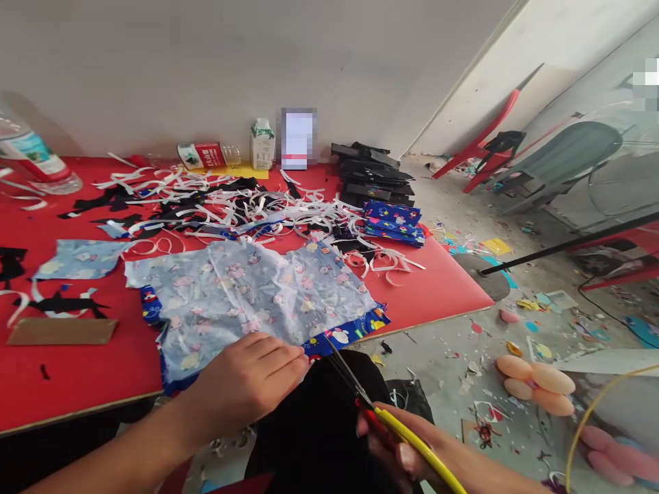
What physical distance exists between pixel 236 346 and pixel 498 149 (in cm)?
260.8

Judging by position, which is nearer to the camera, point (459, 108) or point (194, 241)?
point (194, 241)

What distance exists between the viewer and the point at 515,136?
1.86 meters

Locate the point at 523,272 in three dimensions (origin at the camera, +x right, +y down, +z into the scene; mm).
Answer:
(1435, 257, 1856)

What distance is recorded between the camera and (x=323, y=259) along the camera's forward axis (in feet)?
1.26

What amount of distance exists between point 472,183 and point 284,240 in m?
2.34

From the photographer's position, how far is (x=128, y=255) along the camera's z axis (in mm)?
292

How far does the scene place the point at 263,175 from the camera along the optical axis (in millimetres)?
516

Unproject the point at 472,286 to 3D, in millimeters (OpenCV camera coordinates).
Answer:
(272, 103, 464)

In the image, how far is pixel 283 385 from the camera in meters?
0.20

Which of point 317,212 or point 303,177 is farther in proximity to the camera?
point 303,177

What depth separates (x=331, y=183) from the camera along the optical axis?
0.57 meters

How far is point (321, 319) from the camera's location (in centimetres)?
30.4

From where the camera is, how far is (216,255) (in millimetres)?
312

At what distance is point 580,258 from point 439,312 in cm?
277.4

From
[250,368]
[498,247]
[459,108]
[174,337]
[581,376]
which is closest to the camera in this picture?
[250,368]

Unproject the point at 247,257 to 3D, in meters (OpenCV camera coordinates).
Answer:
(-0.134, 0.023, 0.328)

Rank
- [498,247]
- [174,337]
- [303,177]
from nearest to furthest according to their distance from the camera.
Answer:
[174,337], [303,177], [498,247]

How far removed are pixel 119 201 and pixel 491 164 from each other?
267.6 centimetres

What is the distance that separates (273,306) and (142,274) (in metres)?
0.20

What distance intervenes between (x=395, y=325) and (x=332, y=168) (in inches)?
21.39

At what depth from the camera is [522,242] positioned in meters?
2.07

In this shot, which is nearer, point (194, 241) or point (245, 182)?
point (194, 241)
